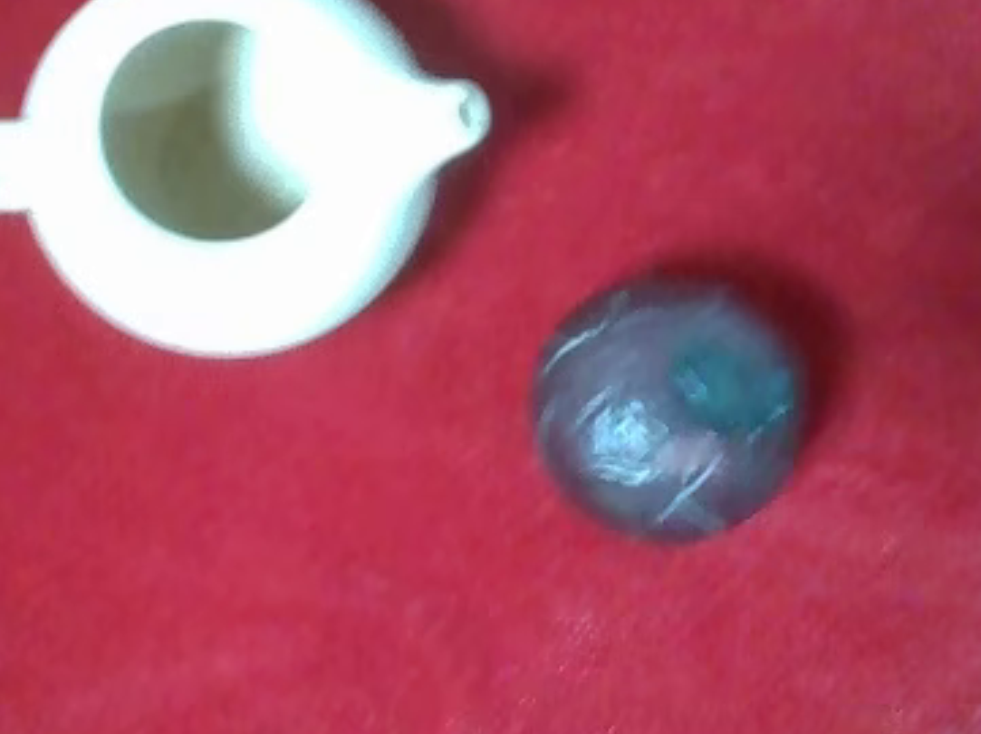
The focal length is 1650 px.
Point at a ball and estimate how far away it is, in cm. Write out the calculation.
Pixel: (672, 409)
Edges: (533, 411), (803, 411)
Apparent size = 803 − 533 = 270 px
Physical size ≈ 5.6 cm
Depth = focal length × physical size ÷ apparent size = 1650 × 5.6 ÷ 270 = 34.2 cm
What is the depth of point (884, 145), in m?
0.391
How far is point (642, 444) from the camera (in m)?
0.339
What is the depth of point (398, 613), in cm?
38.6
